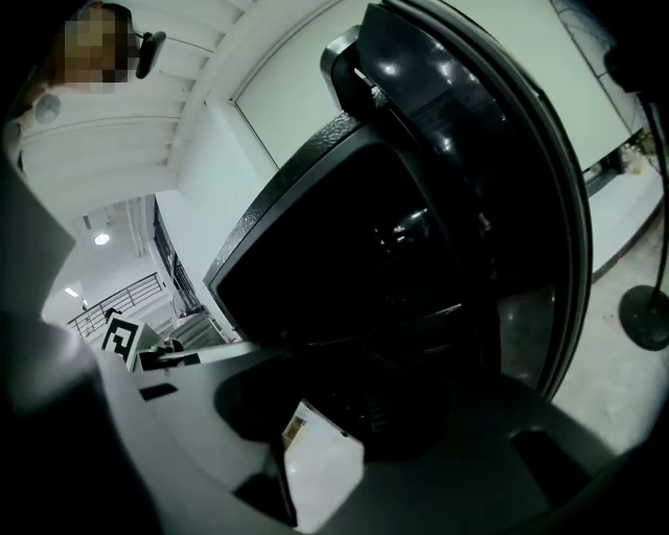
Prompt: Which is at less depth: point (x=275, y=176) or point (x=239, y=257)?
Response: Point (x=275, y=176)

Prompt: what is distance between point (x=210, y=278) and point (x=275, y=176)
Response: Approx. 21.5 centimetres

Prompt: For this image, determine the depth of point (x=210, y=278).
Response: Approx. 22.4 centimetres

Prompt: Work out how far point (x=234, y=217) is from point (x=210, y=239).
Response: Approx. 56.6 centimetres

Prompt: Tell me if point (x=234, y=217) is farther away than point (x=322, y=142). Yes or no?
Response: Yes

Prompt: I need to know: is point (x=210, y=239) nearer the camera than point (x=203, y=273) is? Yes or no?
Response: Yes

Prompt: Could you work out the distance between point (x=322, y=142) and point (x=203, y=273)?
Response: Approx. 236.5 centimetres

